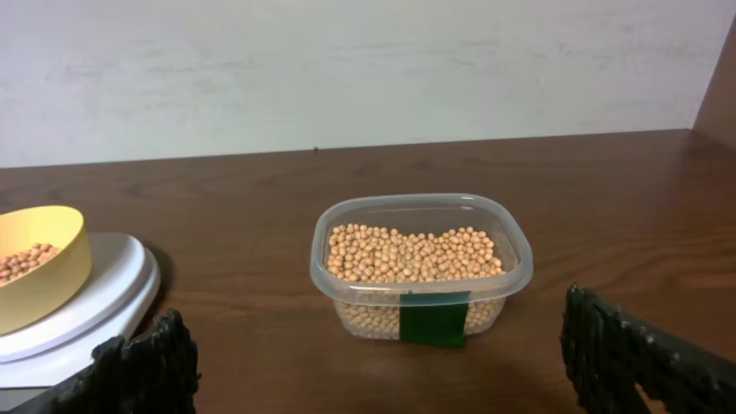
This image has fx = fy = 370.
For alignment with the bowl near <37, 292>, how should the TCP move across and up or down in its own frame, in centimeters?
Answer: The in-plane displacement from the gripper axis to the bowl near <37, 292> amounts to 23.1 centimeters to the left and 9.2 centimeters down.
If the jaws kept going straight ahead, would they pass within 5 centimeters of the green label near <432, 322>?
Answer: No.
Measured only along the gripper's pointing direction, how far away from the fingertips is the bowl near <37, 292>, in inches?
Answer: The bowl near <37, 292> is 5.4 inches ahead.
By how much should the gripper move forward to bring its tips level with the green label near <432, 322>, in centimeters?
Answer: Still 13.5 centimeters.
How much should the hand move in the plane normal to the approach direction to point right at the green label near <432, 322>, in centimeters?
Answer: Aligning the claw with the green label near <432, 322> in the gripper frame takes 4.8 centimeters to the right and 11.4 centimeters down.
